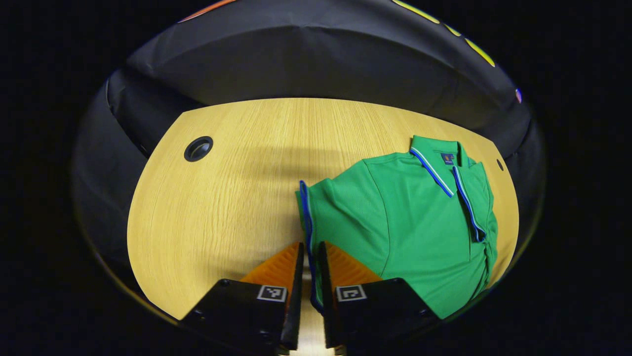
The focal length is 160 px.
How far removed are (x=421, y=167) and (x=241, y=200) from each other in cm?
23.9

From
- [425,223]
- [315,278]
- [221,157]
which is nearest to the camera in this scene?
[315,278]

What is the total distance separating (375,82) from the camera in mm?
231

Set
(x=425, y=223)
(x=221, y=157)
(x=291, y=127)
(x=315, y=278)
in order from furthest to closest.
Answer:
(x=291, y=127) > (x=221, y=157) > (x=425, y=223) > (x=315, y=278)

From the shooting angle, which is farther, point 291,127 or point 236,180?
point 291,127

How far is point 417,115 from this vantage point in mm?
270

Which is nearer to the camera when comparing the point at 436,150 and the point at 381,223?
the point at 381,223

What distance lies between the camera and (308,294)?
4.50 inches

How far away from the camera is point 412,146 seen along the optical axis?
0.687 feet

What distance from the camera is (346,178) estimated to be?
17.5 cm

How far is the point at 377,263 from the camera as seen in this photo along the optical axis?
12.7 cm

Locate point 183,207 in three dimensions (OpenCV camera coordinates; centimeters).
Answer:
(-16.0, 3.9, 14.0)

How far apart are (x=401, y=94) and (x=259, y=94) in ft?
0.958

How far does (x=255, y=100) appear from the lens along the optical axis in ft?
0.846

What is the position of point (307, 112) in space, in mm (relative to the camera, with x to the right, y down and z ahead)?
(-11, -126, 239)

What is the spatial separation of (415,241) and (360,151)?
148mm

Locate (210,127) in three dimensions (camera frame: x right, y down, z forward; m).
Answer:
(-0.179, -0.102, 0.214)

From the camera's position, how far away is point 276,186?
168 mm

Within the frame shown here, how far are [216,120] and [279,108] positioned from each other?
11.8 cm

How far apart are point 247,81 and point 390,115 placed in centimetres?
28.5

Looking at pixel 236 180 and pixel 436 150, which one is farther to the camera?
pixel 436 150

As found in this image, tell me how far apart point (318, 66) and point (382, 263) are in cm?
33.3

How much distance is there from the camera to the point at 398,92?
245 mm
